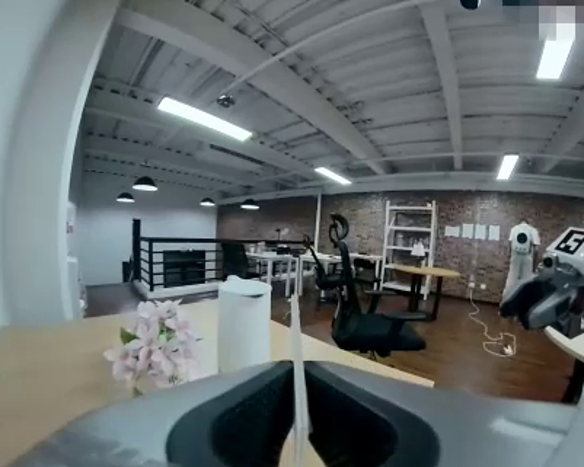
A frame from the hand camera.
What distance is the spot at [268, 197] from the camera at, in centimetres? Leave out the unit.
563.2
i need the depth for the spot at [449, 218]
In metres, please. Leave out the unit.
3.877
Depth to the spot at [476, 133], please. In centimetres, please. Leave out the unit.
253.6
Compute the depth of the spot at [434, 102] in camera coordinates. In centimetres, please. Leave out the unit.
223.7
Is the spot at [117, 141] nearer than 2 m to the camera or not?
nope
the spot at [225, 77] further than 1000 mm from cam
yep
